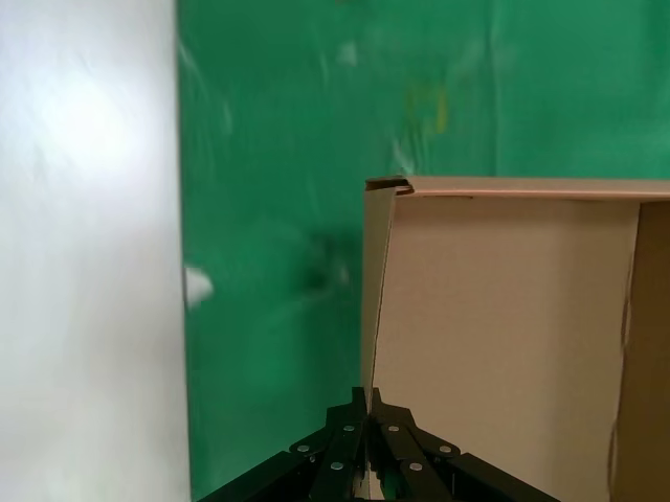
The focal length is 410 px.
Q: For point (485, 157) and point (246, 208), which is farther from the camera?
A: point (485, 157)
Q: What distance separates point (485, 157) from point (528, 167), in inches? Digits only.
A: 2.1
Q: how far away is point (528, 167) from the camera in this shot
[inches] Digits only.
A: 15.1
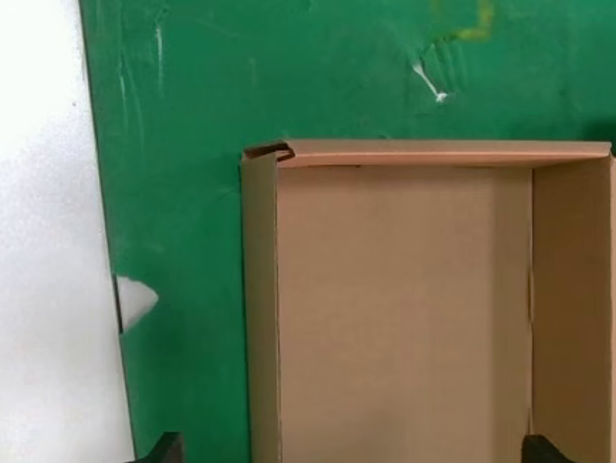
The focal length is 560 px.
Q: For point (251, 168) and point (551, 124), which is farther from the camera?
A: point (551, 124)
Q: What distance separates point (131, 240) from point (251, 168), in inches? Digits only.
A: 2.4
Q: how far away is point (198, 325) from the camera in this shot
[inches] Digits only.
A: 10.1
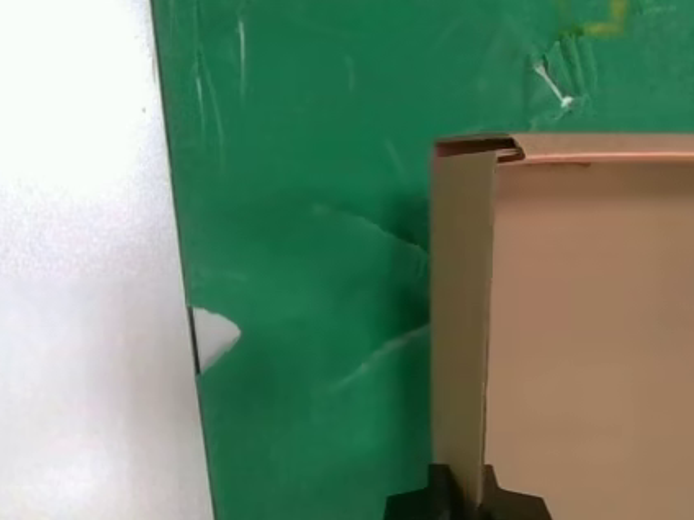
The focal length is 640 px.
Q: What distance separates point (143, 358) from point (33, 470), in inches? Digits only.
A: 2.1
Q: how far away is point (390, 121) from the camera in this shot
[inches] Digits only.
A: 10.4
